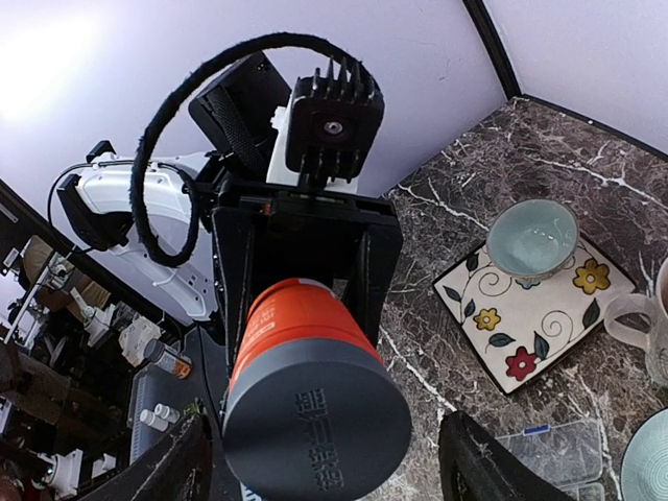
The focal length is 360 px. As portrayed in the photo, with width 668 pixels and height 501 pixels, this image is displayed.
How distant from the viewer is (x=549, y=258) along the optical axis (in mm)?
383

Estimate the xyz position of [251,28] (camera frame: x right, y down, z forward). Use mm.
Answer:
(-131, -400, 550)

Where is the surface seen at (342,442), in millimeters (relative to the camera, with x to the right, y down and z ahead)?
(5, 49, 83)

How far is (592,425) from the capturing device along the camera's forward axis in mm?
267

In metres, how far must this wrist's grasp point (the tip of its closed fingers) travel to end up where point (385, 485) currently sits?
0.363

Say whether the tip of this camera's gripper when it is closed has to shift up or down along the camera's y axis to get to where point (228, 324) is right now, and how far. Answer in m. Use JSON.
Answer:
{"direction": "up", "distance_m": 0.020}

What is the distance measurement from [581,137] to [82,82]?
0.909 meters

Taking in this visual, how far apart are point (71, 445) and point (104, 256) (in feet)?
8.821

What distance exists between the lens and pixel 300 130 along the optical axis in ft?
0.454

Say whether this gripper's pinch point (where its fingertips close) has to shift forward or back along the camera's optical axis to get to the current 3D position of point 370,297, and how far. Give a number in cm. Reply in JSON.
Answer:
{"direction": "forward", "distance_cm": 7.4}

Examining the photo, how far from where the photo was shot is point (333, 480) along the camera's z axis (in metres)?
0.084

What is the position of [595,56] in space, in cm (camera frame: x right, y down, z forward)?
(44.3, -31.7, 40.7)

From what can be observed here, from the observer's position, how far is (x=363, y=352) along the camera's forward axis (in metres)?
0.089

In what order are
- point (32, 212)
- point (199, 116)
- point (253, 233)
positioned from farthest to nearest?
point (32, 212), point (199, 116), point (253, 233)

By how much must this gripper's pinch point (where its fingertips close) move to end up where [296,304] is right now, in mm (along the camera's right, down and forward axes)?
(-10, -33, 31)

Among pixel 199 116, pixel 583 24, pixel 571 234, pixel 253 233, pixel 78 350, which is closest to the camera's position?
pixel 253 233

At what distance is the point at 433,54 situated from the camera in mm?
646

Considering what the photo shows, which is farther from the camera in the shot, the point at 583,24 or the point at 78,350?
the point at 78,350

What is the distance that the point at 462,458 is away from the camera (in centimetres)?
7.7

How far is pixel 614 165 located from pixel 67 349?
347.9cm

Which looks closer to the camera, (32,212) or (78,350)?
(32,212)

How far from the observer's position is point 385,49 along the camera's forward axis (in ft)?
2.042

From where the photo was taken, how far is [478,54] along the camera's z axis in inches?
26.01

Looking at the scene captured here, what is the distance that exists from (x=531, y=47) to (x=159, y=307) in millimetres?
1025

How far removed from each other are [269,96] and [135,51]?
49.7 centimetres

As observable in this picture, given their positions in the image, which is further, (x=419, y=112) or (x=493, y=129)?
(x=419, y=112)

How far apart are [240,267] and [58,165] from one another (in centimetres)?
67.8
